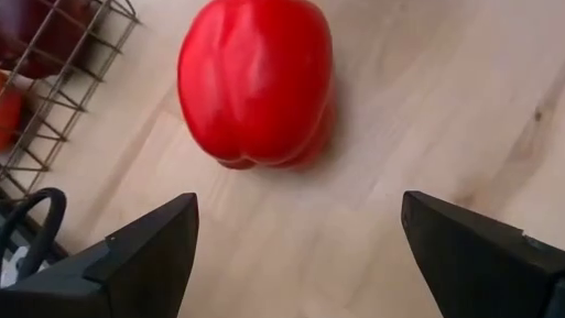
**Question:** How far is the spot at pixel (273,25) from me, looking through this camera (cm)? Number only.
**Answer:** 15.1

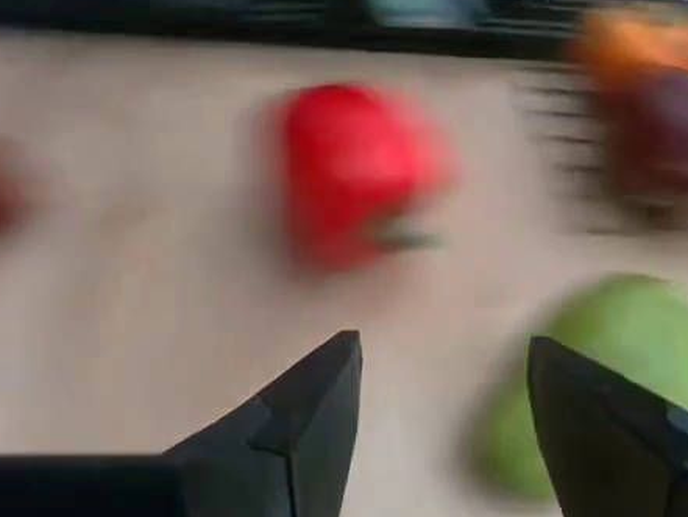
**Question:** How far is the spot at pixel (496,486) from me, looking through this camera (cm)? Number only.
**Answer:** 19.2

